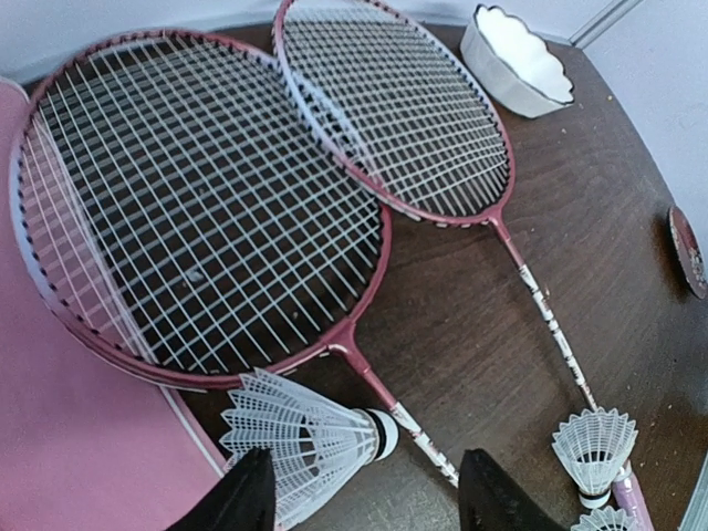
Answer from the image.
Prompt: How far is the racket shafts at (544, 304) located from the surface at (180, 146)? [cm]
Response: 25.8 cm

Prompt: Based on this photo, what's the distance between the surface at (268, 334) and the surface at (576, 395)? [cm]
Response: 24.4 cm

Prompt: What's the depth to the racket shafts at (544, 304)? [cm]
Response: 24.9 cm

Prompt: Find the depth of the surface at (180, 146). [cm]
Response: 17.5 cm

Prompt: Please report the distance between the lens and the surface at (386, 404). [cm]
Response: 17.6 cm

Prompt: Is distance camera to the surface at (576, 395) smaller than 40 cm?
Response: yes

